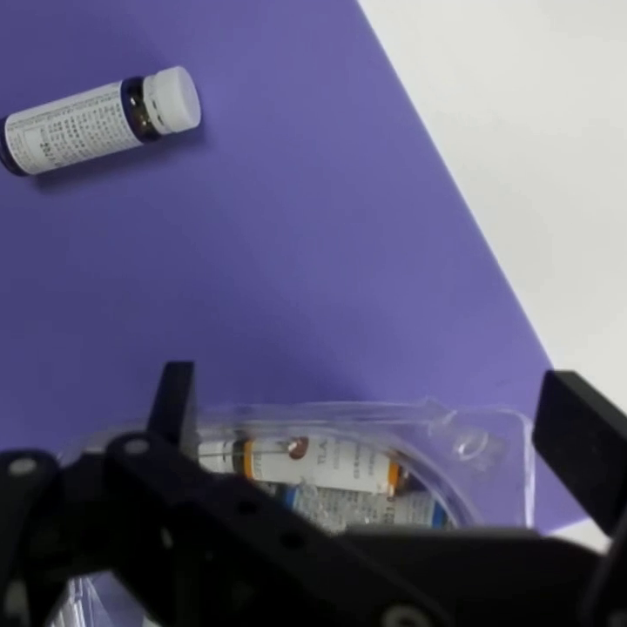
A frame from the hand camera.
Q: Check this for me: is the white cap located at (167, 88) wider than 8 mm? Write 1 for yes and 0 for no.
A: 1
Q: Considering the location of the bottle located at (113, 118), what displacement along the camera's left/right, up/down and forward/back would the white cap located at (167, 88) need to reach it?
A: 20 mm to the left, 9 mm down, 5 mm forward.
